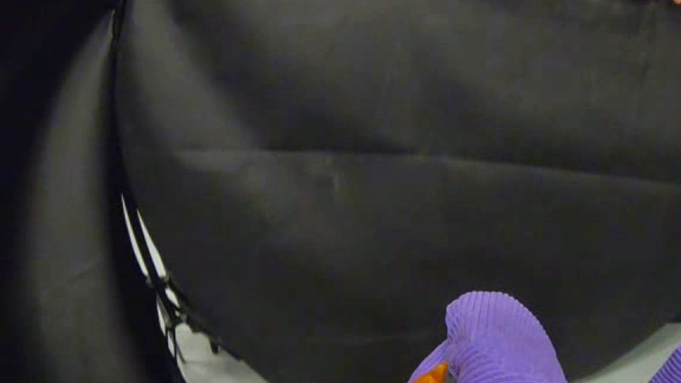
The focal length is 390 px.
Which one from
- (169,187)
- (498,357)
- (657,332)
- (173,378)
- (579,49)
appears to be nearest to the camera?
(498,357)

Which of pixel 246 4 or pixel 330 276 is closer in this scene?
pixel 246 4

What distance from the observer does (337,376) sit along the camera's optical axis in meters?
0.657

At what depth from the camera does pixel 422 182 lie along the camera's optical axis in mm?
490

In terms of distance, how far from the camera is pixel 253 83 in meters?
0.449

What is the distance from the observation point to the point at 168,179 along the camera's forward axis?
0.484m

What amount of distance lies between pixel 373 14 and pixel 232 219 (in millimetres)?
346

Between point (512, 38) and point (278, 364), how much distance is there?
729mm

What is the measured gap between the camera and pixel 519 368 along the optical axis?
11.3cm

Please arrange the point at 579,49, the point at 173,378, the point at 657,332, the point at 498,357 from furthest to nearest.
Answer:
the point at 657,332 → the point at 173,378 → the point at 579,49 → the point at 498,357

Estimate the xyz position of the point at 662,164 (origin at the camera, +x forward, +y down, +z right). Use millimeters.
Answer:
(429, -54, 492)

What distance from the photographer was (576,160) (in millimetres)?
452

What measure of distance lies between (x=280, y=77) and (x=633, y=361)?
3.515ft

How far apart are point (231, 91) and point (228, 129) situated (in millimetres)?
53

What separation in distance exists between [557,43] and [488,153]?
195 millimetres

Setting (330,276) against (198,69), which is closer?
(198,69)

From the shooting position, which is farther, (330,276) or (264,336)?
(264,336)

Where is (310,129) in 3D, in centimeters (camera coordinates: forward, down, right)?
(47.1, -8.7, -4.1)

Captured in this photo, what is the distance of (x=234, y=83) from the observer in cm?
44.8

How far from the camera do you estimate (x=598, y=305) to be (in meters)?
0.552

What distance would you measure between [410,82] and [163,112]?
32.2cm

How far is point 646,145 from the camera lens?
42.5 centimetres

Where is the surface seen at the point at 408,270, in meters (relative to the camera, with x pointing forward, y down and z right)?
(0.539, 0.131, 0.096)
